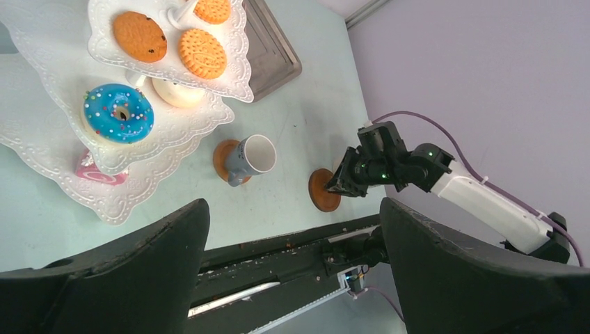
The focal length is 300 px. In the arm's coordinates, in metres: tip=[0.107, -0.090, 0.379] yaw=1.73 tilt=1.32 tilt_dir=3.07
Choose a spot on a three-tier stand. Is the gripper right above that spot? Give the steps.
Three-tier stand: at (42, 149)
Spot straight below the gripper: (110, 249)
Error right in the picture ≈ -0.103 m
Error up in the picture ≈ 0.117 m
Picture right, in the arm's axes = (cos(yaw), sin(yaw)) = (cos(1.73), sin(1.73)) = (-0.159, 0.987)
Picture up, in the arm's axes = (-sin(yaw), cos(yaw)) = (-0.987, -0.159)
Move = error right · picture right + error up · picture up = -0.103 · (-0.159, 0.987) + 0.117 · (-0.987, -0.159) = (-0.099, -0.120) m
New position = tip + move = (0.107, -0.090) + (-0.099, -0.120) = (0.008, -0.210) m
Length of the move = √((-0.099)² + (-0.120)²) = 0.156 m
Lined up (within 0.02 m)? 0.156 ≥ 0.02, so no
